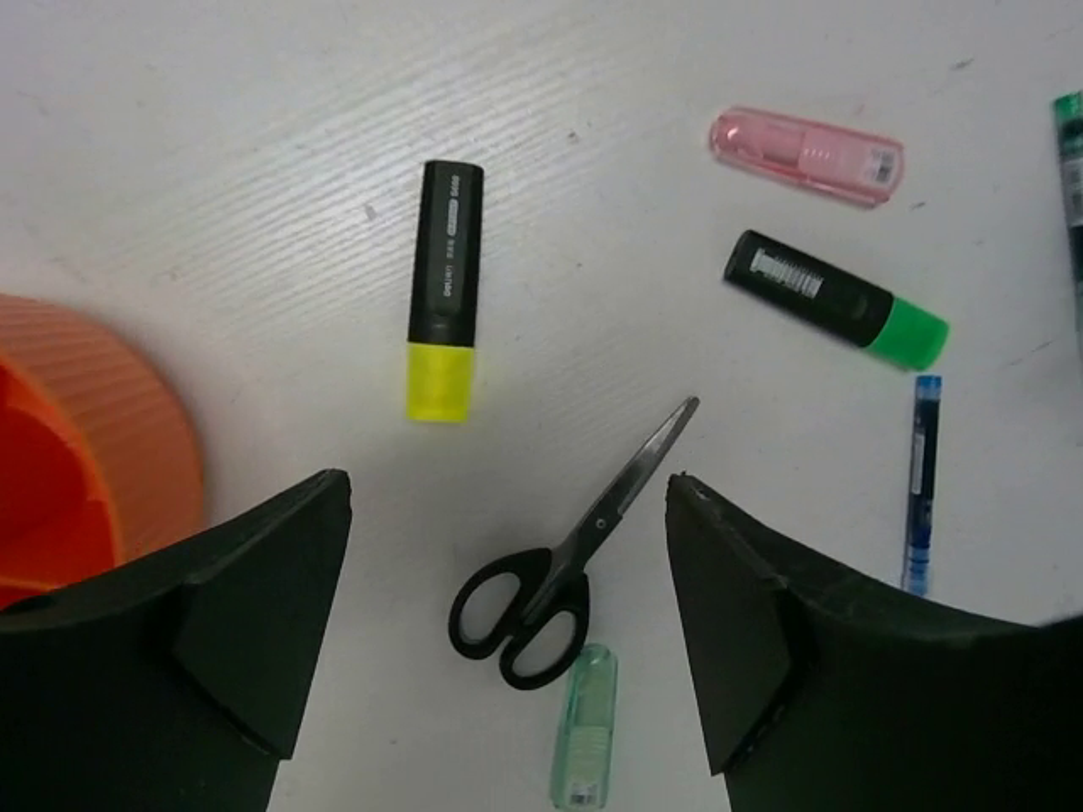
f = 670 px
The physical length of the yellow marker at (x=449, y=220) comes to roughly 4.1 inches.
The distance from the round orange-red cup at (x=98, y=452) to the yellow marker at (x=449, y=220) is 5.9 inches.
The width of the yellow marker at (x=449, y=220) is 1.0 inches.
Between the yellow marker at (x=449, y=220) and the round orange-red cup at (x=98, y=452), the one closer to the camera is the round orange-red cup.
